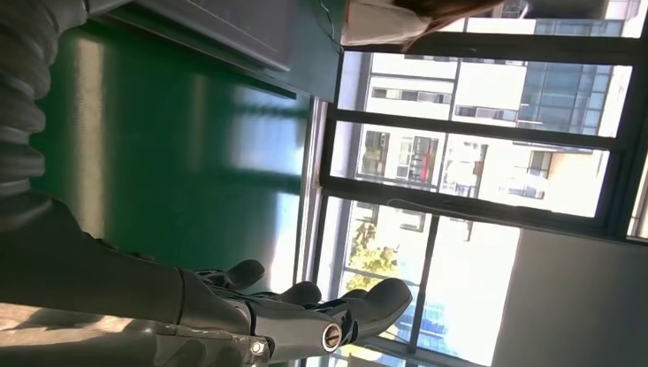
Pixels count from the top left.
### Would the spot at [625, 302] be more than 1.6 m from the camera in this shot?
yep

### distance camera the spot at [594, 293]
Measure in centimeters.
Looks like 235.1 cm.

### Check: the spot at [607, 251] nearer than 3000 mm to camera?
yep

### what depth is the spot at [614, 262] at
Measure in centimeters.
It's roughly 231.5 cm from the lens.

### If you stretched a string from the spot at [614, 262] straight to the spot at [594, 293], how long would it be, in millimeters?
My estimate is 219 mm.

